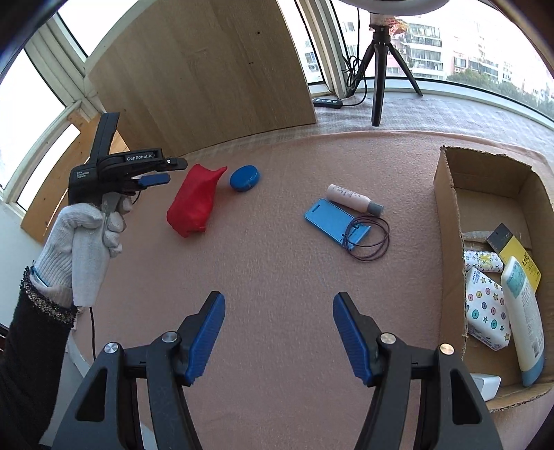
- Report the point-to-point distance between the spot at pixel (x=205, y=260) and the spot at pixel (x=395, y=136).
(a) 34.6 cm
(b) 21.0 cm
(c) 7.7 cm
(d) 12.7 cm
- (a)
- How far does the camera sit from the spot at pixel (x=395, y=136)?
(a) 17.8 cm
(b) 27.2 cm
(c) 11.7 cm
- (b)
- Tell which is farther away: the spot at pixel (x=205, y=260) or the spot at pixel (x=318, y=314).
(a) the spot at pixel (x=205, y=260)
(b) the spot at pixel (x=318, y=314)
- (a)
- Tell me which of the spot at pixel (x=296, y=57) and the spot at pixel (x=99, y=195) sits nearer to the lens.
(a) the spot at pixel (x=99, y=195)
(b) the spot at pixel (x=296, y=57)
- (a)
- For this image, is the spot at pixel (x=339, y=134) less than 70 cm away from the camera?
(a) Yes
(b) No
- (a)
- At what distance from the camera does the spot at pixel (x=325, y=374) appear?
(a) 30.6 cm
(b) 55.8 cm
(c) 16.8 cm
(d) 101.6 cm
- (c)
